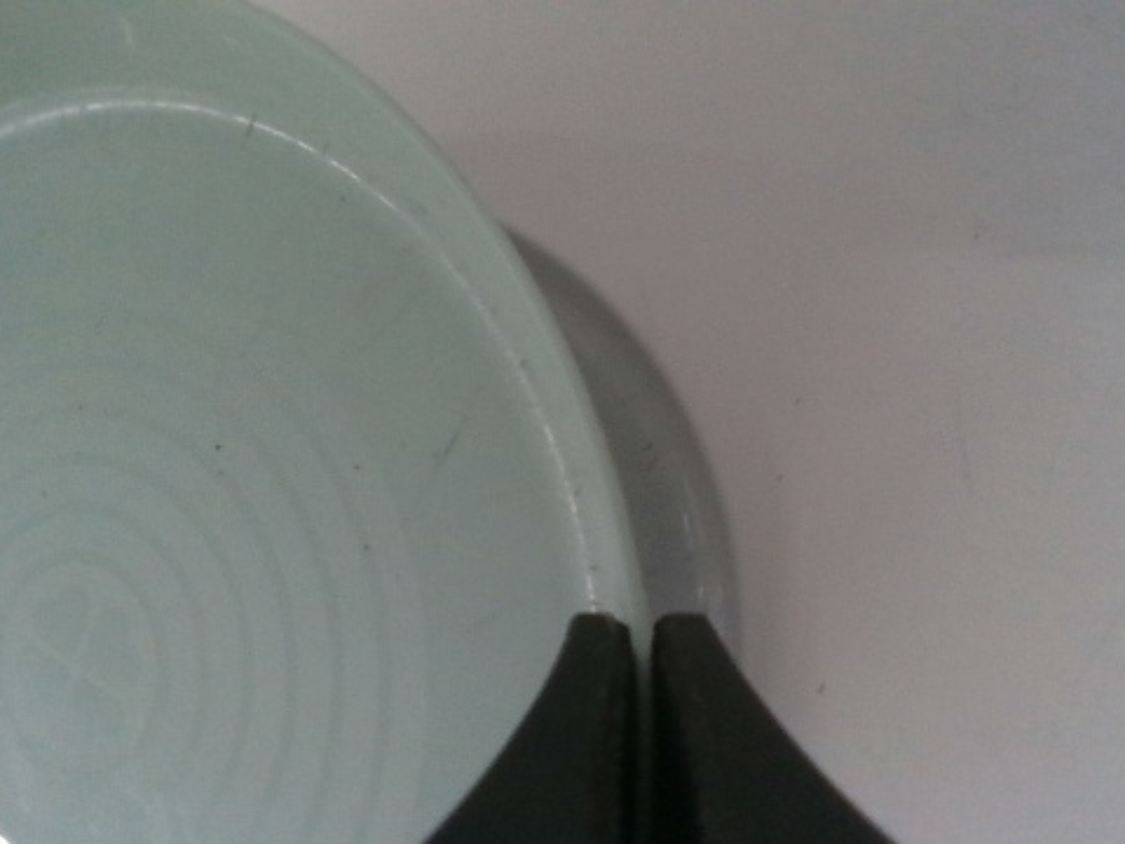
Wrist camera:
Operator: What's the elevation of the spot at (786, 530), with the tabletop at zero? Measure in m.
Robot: 0.000 meters
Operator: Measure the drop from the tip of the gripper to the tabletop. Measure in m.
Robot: 0.089 meters
